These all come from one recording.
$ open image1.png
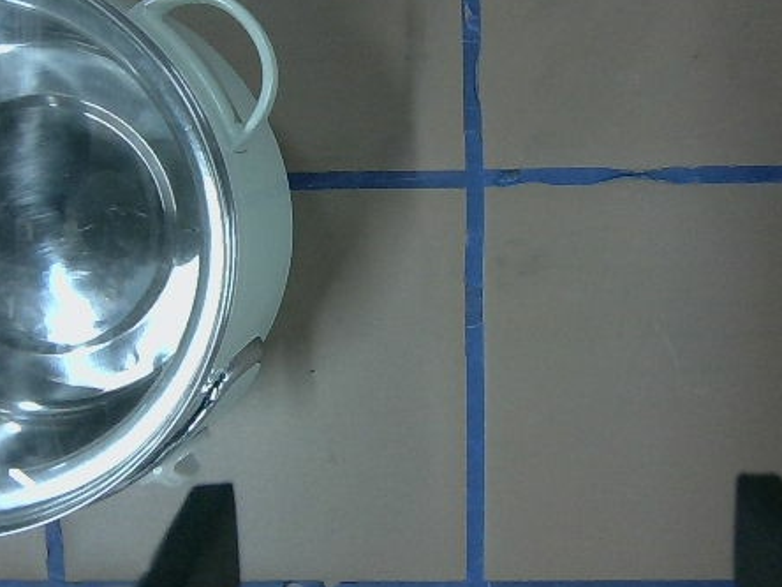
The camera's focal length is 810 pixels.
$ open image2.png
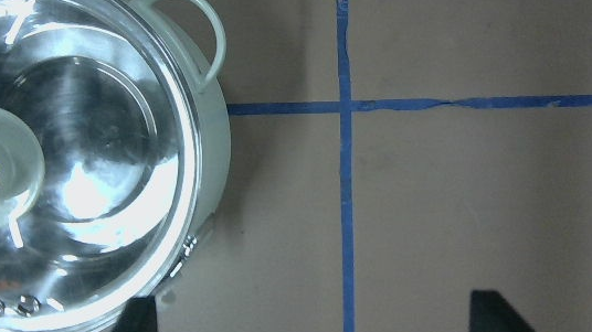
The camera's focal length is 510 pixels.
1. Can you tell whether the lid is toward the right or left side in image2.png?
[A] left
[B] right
[A] left
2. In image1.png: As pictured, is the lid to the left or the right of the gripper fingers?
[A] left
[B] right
[A] left
